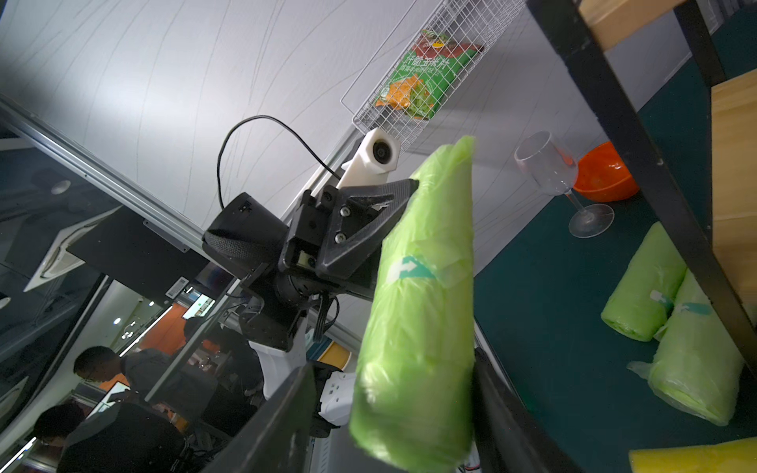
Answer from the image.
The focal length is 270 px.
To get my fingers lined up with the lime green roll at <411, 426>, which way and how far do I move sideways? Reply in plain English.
About 0.7 centimeters to the right.

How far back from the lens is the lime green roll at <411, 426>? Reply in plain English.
Depth: 7.9 centimeters.

